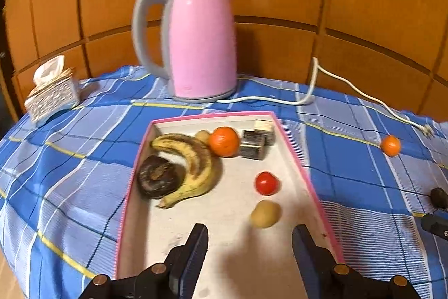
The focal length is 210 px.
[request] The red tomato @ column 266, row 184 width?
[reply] I'd estimate 2.6 cm.
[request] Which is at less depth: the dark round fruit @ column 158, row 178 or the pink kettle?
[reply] The dark round fruit is closest.
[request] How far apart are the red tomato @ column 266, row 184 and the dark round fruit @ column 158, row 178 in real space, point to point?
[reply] Close to 11.7 cm.
